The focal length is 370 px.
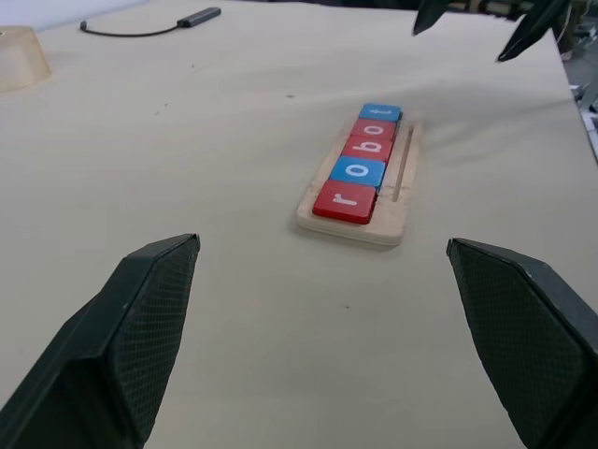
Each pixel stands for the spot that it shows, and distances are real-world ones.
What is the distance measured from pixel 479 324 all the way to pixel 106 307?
80 millimetres

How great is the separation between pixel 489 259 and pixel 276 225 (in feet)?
0.554

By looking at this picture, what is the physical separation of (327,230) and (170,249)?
0.506ft

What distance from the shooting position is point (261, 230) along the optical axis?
0.239 metres

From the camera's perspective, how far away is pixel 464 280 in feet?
0.310

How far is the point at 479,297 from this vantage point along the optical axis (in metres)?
0.087

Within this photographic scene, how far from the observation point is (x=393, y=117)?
0.326 meters

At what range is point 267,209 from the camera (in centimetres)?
25.4

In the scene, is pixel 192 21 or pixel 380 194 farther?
pixel 192 21

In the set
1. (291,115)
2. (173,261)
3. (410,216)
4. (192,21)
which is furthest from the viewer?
(192,21)

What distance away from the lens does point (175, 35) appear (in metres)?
0.618

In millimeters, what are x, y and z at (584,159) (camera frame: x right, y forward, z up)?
(231, 295, 54)

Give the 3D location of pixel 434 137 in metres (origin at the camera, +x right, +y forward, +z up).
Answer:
(0.118, 0.322, 0.078)

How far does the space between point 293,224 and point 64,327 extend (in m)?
0.186

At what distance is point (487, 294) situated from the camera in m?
0.084

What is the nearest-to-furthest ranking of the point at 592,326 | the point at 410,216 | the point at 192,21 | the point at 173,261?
1. the point at 592,326
2. the point at 173,261
3. the point at 410,216
4. the point at 192,21

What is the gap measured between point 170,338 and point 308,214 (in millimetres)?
161

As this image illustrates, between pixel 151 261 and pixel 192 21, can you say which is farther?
pixel 192 21

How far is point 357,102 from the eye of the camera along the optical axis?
0.380 meters

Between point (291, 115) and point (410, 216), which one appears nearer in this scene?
point (410, 216)

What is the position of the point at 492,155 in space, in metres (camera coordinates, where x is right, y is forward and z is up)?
(0.158, 0.298, 0.058)

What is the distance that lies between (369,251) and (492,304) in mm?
141

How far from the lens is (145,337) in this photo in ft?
0.225
